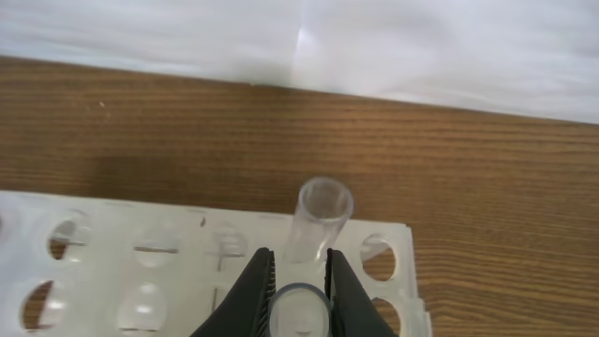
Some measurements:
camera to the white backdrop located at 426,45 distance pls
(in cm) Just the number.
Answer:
23.6
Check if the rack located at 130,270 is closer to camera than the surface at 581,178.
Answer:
yes
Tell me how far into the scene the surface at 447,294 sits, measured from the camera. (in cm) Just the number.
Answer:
21.6
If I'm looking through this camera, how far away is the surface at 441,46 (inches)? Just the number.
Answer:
9.3
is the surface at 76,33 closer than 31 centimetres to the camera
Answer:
yes
